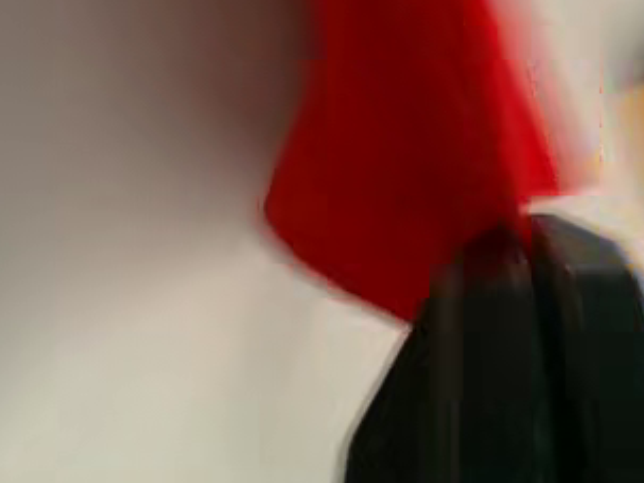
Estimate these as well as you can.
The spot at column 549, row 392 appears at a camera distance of 6.5 cm.
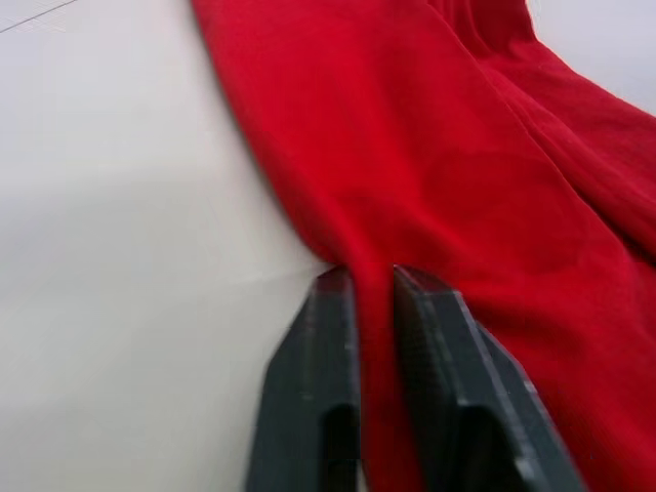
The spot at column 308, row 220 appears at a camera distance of 10.2 cm.
